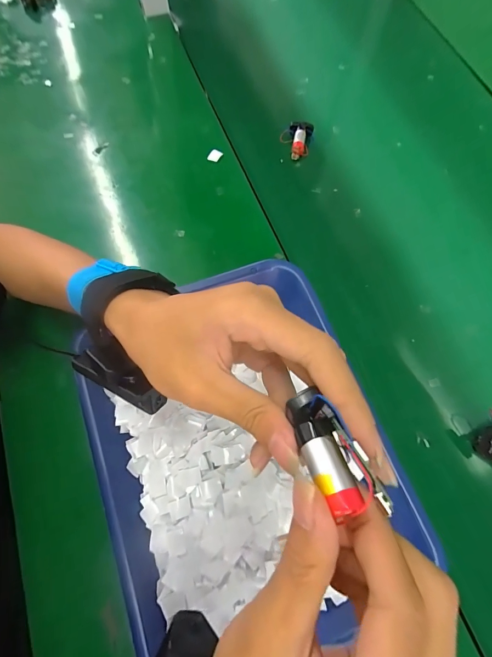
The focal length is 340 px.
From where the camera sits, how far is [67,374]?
356mm

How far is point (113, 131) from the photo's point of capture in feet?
1.557

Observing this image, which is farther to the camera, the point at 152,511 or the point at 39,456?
the point at 39,456

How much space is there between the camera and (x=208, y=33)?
0.642m

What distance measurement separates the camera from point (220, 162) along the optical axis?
0.459 m

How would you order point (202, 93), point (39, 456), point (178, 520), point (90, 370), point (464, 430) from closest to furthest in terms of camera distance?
point (90, 370) → point (178, 520) → point (39, 456) → point (464, 430) → point (202, 93)

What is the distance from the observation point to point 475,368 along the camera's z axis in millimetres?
391

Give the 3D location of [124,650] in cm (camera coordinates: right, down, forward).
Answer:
(-9.7, 25.8, 27.2)

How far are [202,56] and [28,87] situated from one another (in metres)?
0.343

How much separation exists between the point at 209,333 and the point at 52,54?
2.023 ft

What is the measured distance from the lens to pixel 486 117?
484mm

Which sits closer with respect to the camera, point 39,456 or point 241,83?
point 39,456

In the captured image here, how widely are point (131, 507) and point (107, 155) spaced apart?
16.96 inches

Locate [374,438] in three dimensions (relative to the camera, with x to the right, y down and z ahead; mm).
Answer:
(50, 43, 133)

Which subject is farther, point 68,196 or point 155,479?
point 68,196

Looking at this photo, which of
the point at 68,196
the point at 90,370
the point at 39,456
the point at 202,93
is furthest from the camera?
the point at 202,93

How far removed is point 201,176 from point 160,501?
15.38 inches

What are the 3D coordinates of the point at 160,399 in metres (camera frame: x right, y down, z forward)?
(-0.061, 0.052, 0.243)

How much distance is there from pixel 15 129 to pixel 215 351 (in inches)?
20.25

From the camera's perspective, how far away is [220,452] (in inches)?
12.65

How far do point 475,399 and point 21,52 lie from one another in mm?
795

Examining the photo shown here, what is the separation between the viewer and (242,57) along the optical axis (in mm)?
712

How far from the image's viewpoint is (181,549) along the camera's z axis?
28.7 centimetres
